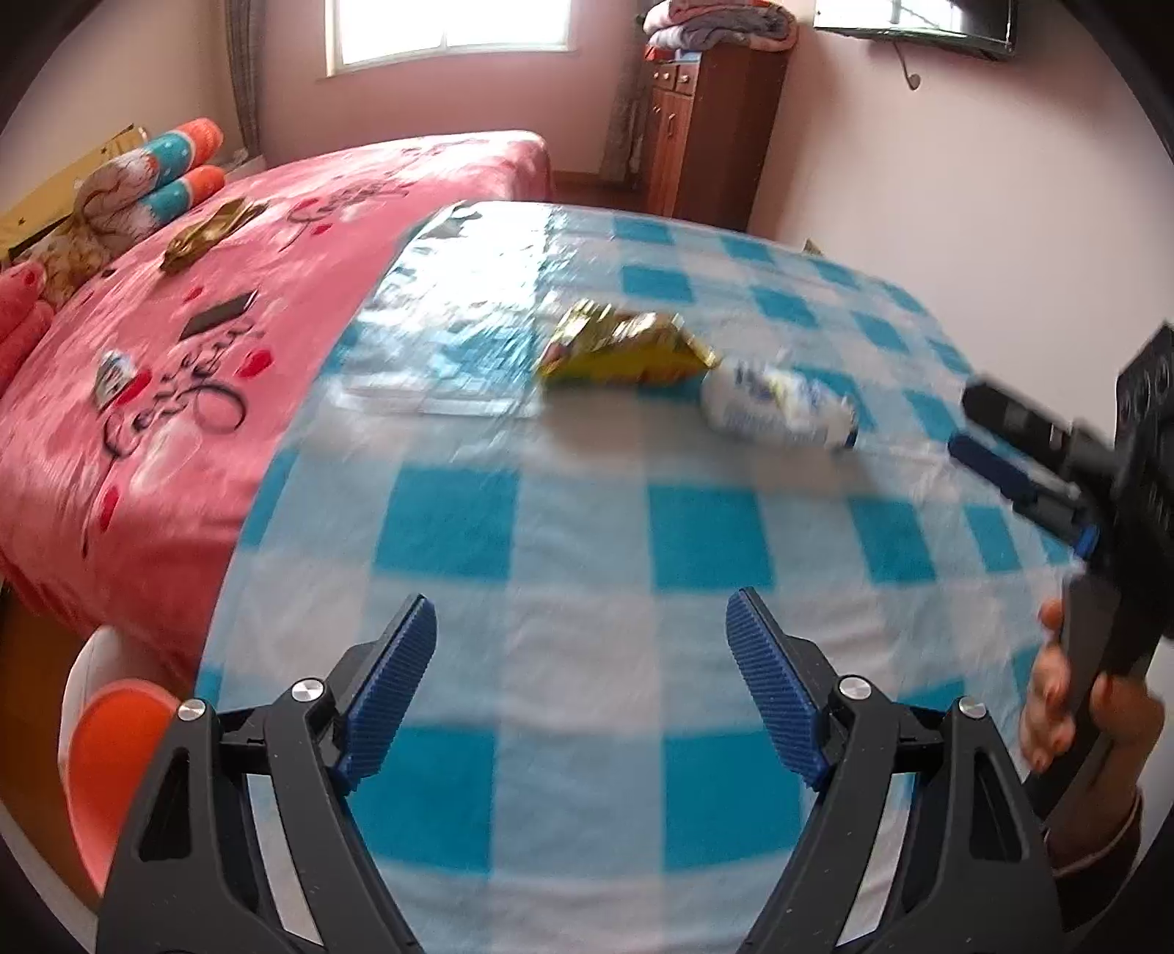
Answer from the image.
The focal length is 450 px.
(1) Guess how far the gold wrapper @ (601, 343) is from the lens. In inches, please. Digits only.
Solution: 9.0
